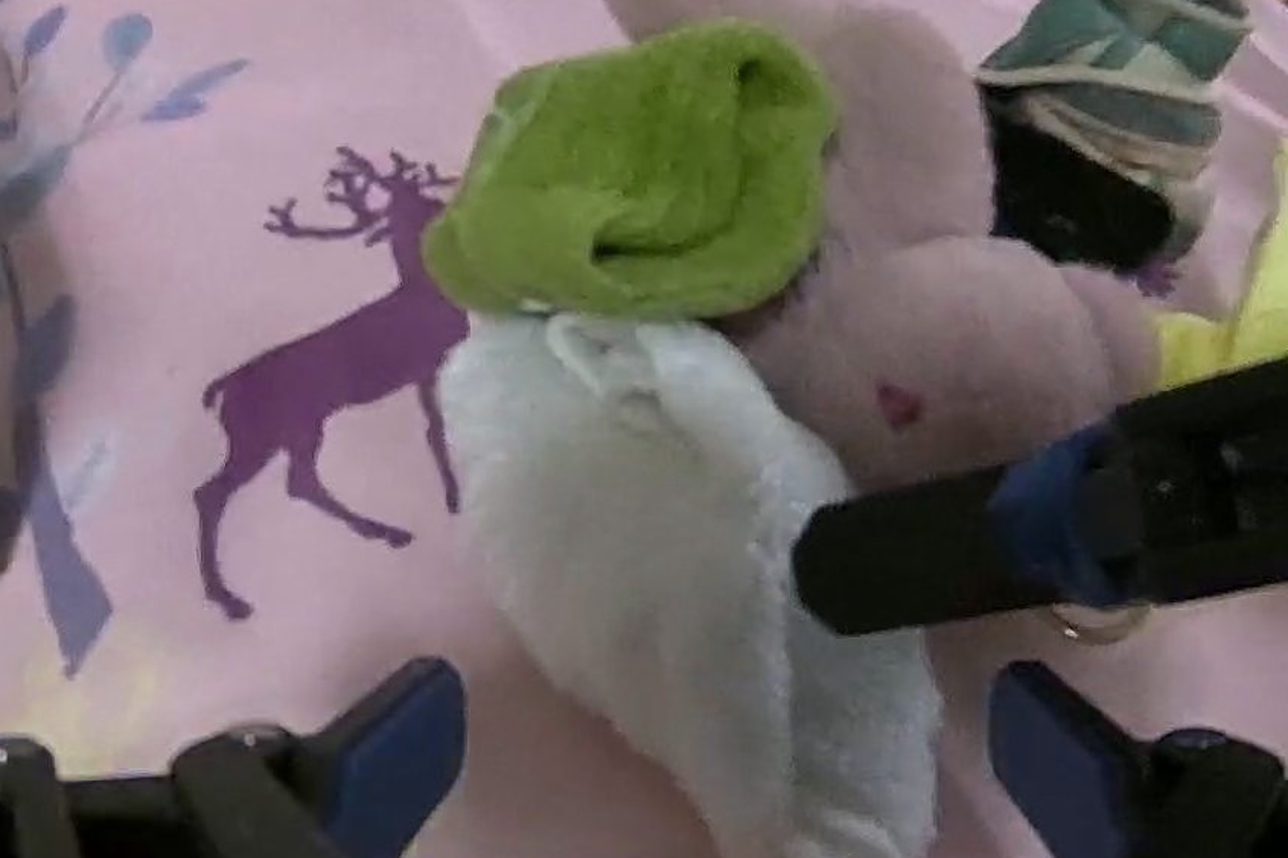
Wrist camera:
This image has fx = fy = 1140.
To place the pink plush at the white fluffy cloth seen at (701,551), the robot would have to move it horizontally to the left in the image.
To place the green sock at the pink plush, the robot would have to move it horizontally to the right in the image.
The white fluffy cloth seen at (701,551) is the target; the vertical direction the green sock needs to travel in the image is down.
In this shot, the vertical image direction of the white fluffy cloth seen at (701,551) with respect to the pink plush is down.
